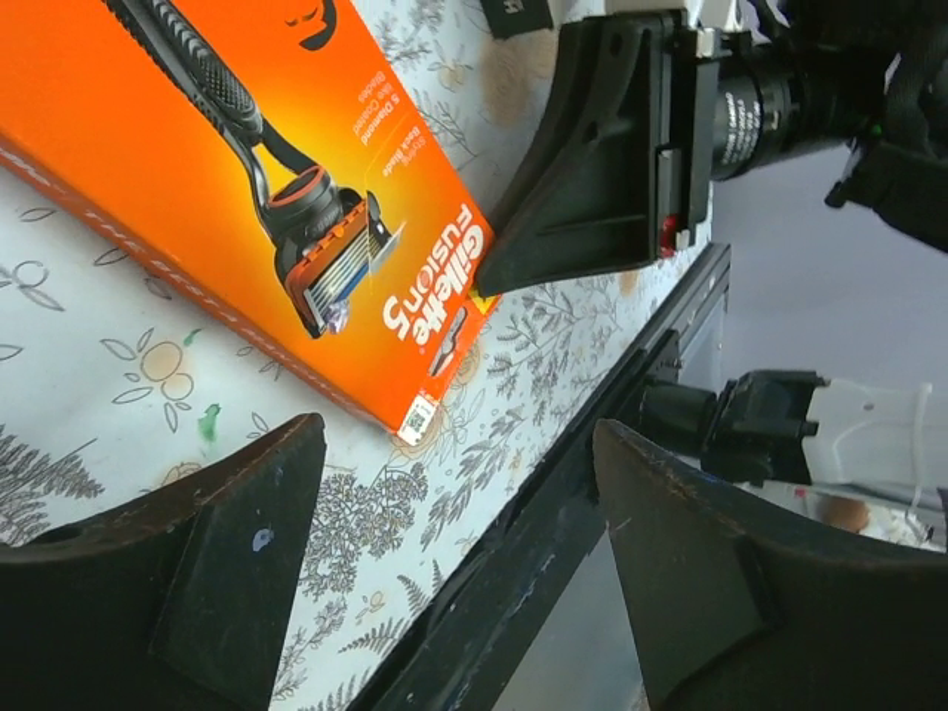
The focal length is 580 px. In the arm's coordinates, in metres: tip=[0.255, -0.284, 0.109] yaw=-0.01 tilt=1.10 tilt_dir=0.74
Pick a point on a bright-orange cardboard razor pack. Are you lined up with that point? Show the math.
Bright-orange cardboard razor pack: pixel (242, 141)
Where the gripper would land, going straight down: (245, 379)
Offset right in the picture ~ -0.015 m
Offset up in the picture ~ 0.074 m
Picture right, in the arm's axes = (cos(yaw), sin(yaw)) = (cos(-0.01), sin(-0.01)) = (1.000, -0.010)
Picture up, in the arm's axes = (-sin(yaw), cos(yaw)) = (0.010, 1.000)
Move = offset right * picture right + offset up * picture up = -0.015 * (1.000, -0.010) + 0.074 * (0.010, 1.000) = (-0.014, 0.074) m
New position = tip + move = (0.255, -0.284) + (-0.014, 0.074) = (0.241, -0.210) m
Length of the move = sqrt((-0.014)**2 + 0.074**2) = 0.075 m
Lined up (within 0.02 m)? 0.075 >= 0.02, so no
